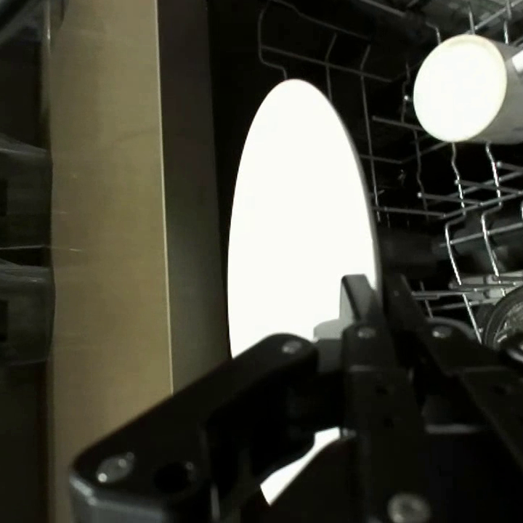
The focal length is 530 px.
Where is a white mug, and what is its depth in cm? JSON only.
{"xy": [486, 86], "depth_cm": 40.5}
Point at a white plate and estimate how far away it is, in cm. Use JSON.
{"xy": [269, 266], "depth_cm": 29.1}
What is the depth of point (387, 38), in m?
0.591
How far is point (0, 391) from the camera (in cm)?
84.2
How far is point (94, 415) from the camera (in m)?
0.541
